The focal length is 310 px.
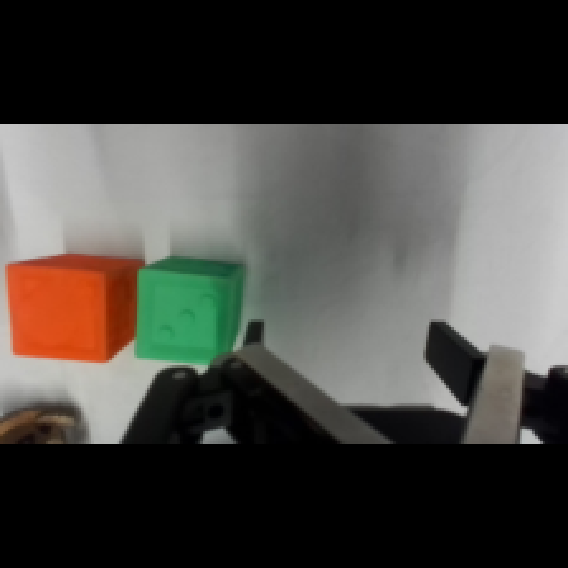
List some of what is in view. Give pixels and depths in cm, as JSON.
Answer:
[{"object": "red block", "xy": [69, 308], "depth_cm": 16.6}, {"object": "white table", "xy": [368, 216], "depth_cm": 20.7}, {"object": "green block", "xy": [191, 308], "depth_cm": 16.7}]

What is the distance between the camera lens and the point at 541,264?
216 millimetres

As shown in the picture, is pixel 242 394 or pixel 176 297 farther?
pixel 176 297

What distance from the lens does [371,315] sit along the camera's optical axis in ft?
0.723

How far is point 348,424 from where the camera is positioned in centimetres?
7.6

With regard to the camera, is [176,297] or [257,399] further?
[176,297]

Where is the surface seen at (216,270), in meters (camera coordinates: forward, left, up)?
(0.184, 0.041, 0.011)

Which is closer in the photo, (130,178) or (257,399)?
(257,399)

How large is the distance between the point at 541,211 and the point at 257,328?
8.38 inches

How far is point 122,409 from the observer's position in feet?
0.756

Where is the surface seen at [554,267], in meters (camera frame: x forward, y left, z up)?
(0.217, -0.190, 0.014)

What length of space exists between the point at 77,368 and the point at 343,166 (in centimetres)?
23.6

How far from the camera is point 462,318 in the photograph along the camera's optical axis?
222 millimetres

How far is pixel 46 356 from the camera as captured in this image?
17.0 cm

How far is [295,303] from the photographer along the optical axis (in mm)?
217

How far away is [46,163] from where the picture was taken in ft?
0.643

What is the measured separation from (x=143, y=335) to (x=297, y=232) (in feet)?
0.377
